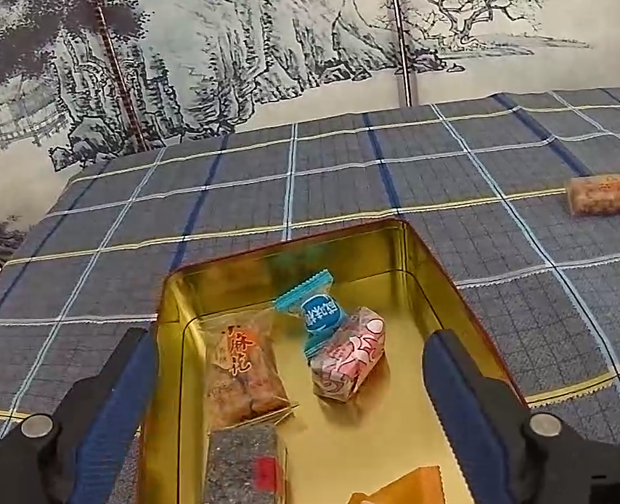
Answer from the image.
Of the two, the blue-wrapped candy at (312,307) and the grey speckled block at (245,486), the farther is the blue-wrapped candy.
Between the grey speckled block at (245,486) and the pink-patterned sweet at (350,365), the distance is 3.4 inches.
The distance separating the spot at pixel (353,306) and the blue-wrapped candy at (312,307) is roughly 1.8 inches.
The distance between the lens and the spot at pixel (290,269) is 12.6 inches.
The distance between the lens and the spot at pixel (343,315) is 11.2 inches.
